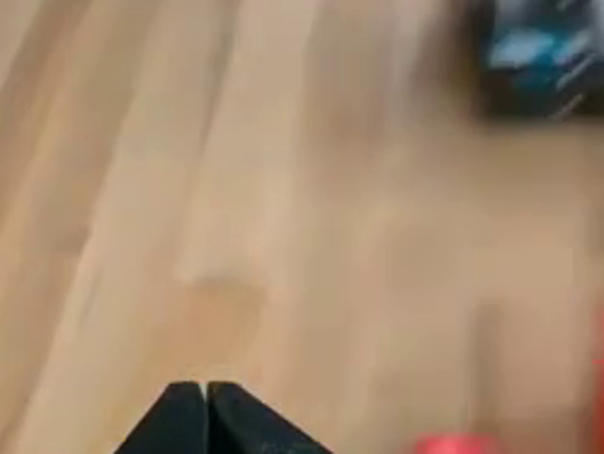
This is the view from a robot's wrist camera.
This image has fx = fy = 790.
What depth does the camera see the surface at column 481, row 277 at?
(1) 10 in
(2) 21 in
(3) 15 in
3
What depth does the camera see the surface at column 428, row 91 at?
(1) 8 in
(2) 17 in
(3) 12 in
2
What depth does the camera see the surface at column 86, row 57 at?
(1) 18 in
(2) 10 in
1
What depth does the camera see the surface at column 6, row 1 at?
(1) 10 in
(2) 3 in
(3) 5 in
(4) 19 in
4
What depth does the camera see the surface at column 483, row 54 at?
(1) 8 in
(2) 16 in
2
What depth does the camera see the surface at column 42, row 132 at?
(1) 4 in
(2) 8 in
(3) 16 in
3
Estimate the true distance between the surface at column 42, row 132 and the surface at column 483, row 54.
(1) 28 in
(2) 16 in
(3) 5 in
(4) 9 in
4
